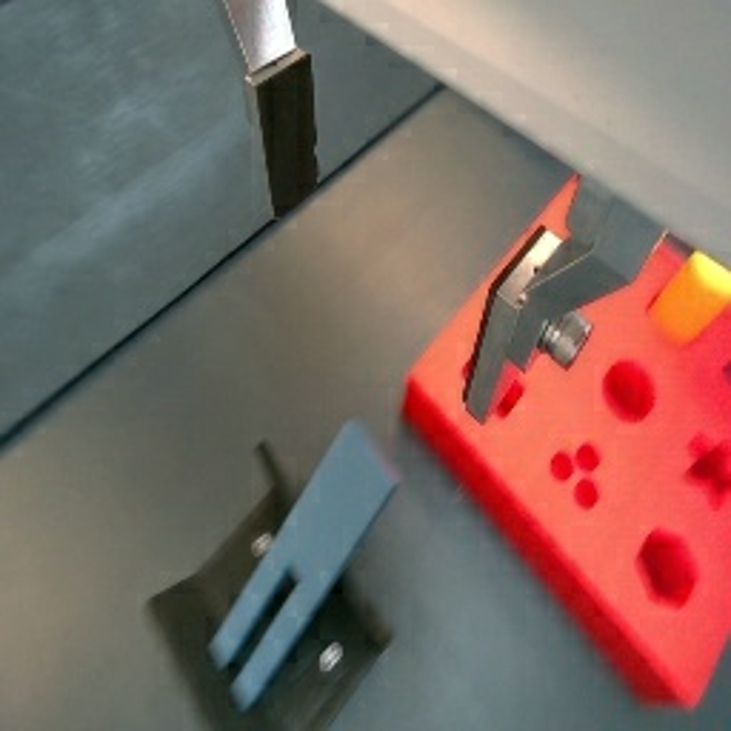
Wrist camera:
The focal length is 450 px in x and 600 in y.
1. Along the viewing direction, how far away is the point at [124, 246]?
381 mm
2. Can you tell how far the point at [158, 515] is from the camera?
341 mm
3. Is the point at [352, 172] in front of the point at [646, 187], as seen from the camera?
no
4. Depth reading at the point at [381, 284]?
423 mm
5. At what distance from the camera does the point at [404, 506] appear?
347 mm
